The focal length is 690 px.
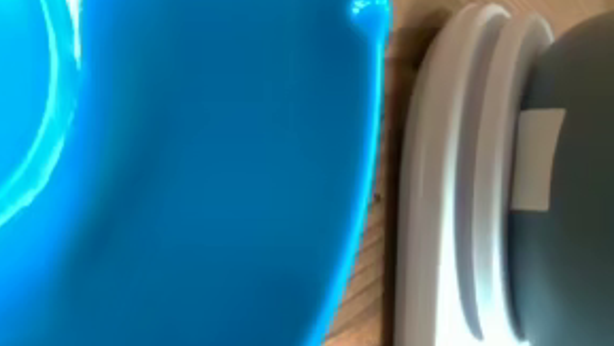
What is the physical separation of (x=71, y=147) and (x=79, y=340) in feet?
0.105

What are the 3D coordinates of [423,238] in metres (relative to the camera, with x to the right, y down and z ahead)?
(0.040, 0.022, 0.234)

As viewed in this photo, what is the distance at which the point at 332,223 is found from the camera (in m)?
0.099

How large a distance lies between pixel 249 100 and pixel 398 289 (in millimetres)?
150

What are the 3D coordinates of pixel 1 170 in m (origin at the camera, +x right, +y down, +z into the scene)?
(-0.045, 0.000, 0.103)

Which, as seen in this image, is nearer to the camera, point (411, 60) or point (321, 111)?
point (321, 111)

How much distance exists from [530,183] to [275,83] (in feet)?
0.475

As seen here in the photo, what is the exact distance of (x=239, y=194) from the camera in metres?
0.106

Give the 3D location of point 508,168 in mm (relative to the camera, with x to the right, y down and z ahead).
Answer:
(69, -1, 234)

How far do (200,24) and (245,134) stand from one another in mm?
19

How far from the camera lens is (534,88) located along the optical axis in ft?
0.796

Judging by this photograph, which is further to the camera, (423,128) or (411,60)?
(411,60)

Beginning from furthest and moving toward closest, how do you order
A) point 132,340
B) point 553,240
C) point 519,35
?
point 519,35, point 553,240, point 132,340

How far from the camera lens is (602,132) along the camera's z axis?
213 mm

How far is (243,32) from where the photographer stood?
108 millimetres

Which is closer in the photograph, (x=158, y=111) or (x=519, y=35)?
(x=158, y=111)

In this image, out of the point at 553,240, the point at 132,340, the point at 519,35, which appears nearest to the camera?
the point at 132,340

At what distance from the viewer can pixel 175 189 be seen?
4.32 inches

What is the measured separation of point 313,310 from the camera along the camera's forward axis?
0.307ft

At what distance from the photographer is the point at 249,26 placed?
0.108 meters

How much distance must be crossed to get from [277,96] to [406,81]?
15.4 centimetres

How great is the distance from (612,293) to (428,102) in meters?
0.086

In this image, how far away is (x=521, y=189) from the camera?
0.230m
